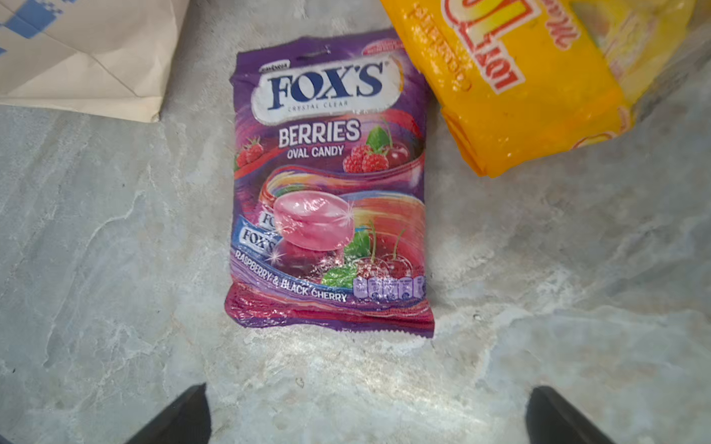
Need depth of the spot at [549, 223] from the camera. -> About 7.2 in
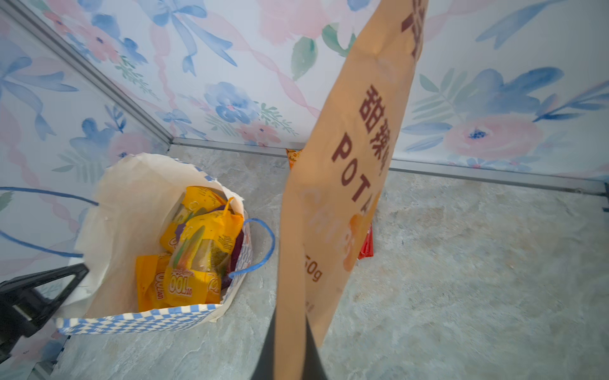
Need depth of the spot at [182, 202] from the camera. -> About 21.3 in
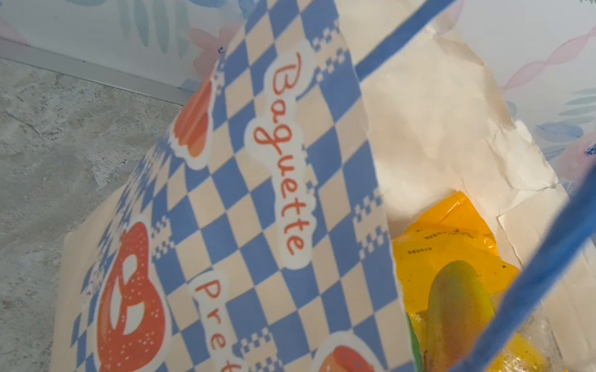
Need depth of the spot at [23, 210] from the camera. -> About 15.3 in
